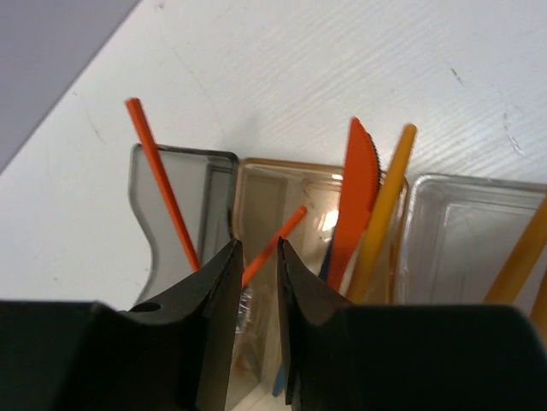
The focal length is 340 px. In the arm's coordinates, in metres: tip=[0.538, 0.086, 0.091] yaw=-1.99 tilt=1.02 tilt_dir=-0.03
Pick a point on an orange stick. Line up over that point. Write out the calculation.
Orange stick: pixel (133, 104)
Spot straight below the gripper: (325, 239)
Offset right in the picture ≈ -0.073 m
Offset up in the picture ≈ 0.073 m
Picture right, in the arm's axes = (cos(yaw), sin(yaw)) = (cos(-1.99), sin(-1.99)) = (-0.407, -0.913)
Picture up, in the arm's axes = (-sin(yaw), cos(yaw)) = (0.913, -0.407)
Move = offset right * picture right + offset up * picture up = -0.073 * (-0.407, -0.913) + 0.073 * (0.913, -0.407) = (0.096, 0.037) m
Target = tip + move = (0.538, 0.086) + (0.096, 0.037) = (0.634, 0.123) m
Length of the move = sqrt(0.096^2 + 0.037^2) = 0.103 m
Already lined up (within 0.02 m)? 0.103 >= 0.02, so no
